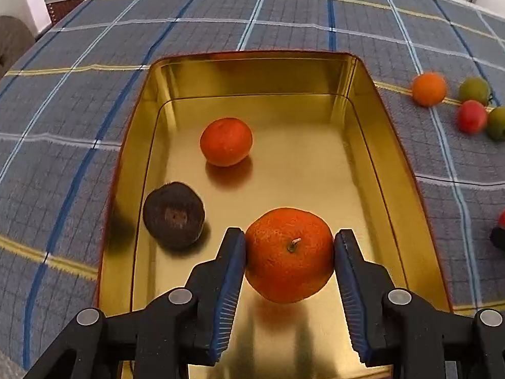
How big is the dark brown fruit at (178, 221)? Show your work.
True size ≈ 4.2 cm
Opposite edges: (156, 188), (194, 245)
Apparent size = √((194 − 156)² + (245 − 188)²) = 69 px
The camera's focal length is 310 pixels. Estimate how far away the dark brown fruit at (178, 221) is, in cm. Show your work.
Depth = focal length × true size ÷ apparent size = 310 × 4.2 ÷ 69 = 18.9 cm
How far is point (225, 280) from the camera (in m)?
0.082
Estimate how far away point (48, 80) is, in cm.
29.5
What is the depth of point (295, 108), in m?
0.280
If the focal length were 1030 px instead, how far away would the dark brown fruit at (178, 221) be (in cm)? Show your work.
Depth = focal length × true size ÷ apparent size = 1030 × 4.2 ÷ 69 = 62.7 cm
